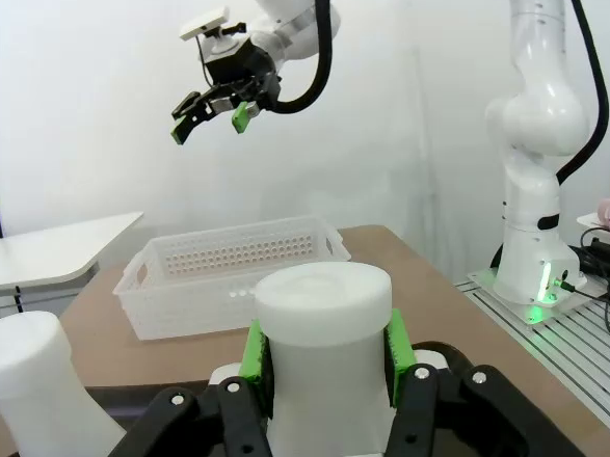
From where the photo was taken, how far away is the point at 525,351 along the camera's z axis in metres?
0.33

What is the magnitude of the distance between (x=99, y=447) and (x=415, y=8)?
1512 mm

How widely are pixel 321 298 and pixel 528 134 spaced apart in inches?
22.78

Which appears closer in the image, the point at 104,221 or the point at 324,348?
the point at 324,348

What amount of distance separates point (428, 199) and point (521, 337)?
96.1 centimetres

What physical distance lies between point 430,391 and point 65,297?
0.99m

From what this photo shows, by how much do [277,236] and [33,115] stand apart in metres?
1.22

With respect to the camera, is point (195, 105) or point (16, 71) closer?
point (195, 105)

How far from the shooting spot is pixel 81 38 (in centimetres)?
109.9

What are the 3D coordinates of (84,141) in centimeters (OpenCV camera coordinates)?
(-81.7, -32.2, 120.7)

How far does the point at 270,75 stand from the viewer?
0.47 m

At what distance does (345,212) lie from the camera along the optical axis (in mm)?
1425

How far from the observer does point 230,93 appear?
47.7 centimetres

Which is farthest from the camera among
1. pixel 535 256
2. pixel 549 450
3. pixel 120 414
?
pixel 535 256

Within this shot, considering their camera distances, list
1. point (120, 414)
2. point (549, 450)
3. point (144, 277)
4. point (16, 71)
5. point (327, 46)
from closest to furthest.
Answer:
point (549, 450)
point (120, 414)
point (327, 46)
point (144, 277)
point (16, 71)

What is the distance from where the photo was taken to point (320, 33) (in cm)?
46.8

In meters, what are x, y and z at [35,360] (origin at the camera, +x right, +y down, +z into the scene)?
(-0.101, 0.049, 0.109)

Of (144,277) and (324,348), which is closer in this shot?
(324,348)

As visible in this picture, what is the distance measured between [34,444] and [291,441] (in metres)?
0.11

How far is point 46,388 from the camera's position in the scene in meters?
0.11

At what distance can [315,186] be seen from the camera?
137.9 centimetres

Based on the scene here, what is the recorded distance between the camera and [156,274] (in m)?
0.57

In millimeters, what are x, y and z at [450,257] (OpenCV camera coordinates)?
(617, 121, 1515)
